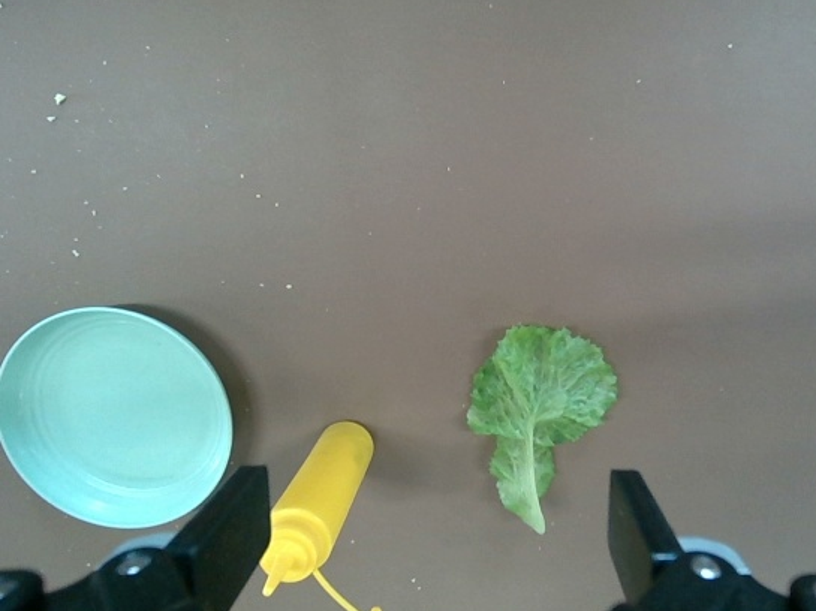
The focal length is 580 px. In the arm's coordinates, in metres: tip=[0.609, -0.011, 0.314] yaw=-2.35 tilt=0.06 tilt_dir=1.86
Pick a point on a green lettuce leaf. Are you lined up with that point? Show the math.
Green lettuce leaf: at (544, 388)
Spot straight below the gripper: (476, 281)
Gap right in the image ≈ 0.053 m
Gap up in the image ≈ -0.087 m
Image right, in the arm's axes = (cos(yaw), sin(yaw)) = (cos(-2.35), sin(-2.35)) = (-0.703, -0.711)
Image up, in the arm's axes = (-sin(yaw), cos(yaw)) = (0.711, -0.703)
Move = gap right × image right + gap up × image up = 0.053 × (-0.703, -0.711) + (-0.087) × (0.711, -0.703) = (-0.099, 0.023) m
Target = tip + move = (0.609, -0.011) + (-0.099, 0.023) = (0.510, 0.012) m
Length of the move = √((-0.099)² + 0.023²) = 0.102 m
Lined up (within 0.02 m)? 0.102 ≥ 0.02, so no
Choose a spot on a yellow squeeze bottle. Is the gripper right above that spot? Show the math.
Yellow squeeze bottle: at (307, 517)
Spot straight below the gripper: (476, 281)
Gap right in the image ≈ -0.105 m
Gap up in the image ≈ -0.126 m
Image right, in the arm's axes = (cos(yaw), sin(yaw)) = (cos(-2.35), sin(-2.35)) = (-0.703, -0.711)
Image up, in the arm's axes = (-sin(yaw), cos(yaw)) = (0.711, -0.703)
Move = gap right × image right + gap up × image up = -0.105 × (-0.703, -0.711) + (-0.126) × (0.711, -0.703) = (-0.016, 0.163) m
Target = tip + move = (0.609, -0.011) + (-0.016, 0.163) = (0.593, 0.152) m
Length of the move = √((-0.016)² + 0.163²) = 0.164 m
Lined up (within 0.02 m)? 0.164 ≥ 0.02, so no
